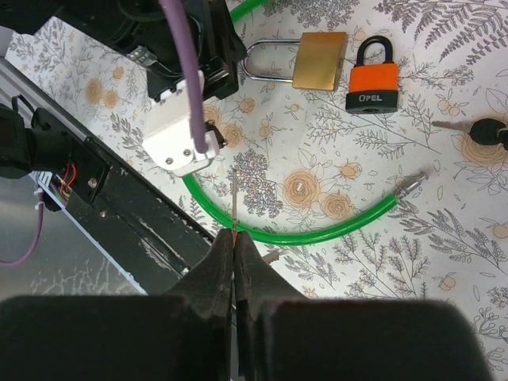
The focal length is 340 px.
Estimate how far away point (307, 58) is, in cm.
34.6
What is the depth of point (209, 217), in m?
0.424
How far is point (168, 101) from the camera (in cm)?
29.1
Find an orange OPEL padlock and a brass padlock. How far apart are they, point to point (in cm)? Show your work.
Orange OPEL padlock: pixel (373, 82), depth ~ 31.3 cm
Brass padlock: pixel (317, 71), depth ~ 34.2 cm
Gap in the image plane ~ 4.9 cm
Depth gap = 34.2 - 31.3 = 2.9 cm
Distance = sqrt(gap in the image plane**2 + depth gap**2) = sqrt(4.9**2 + 2.9**2) = 5.7 cm
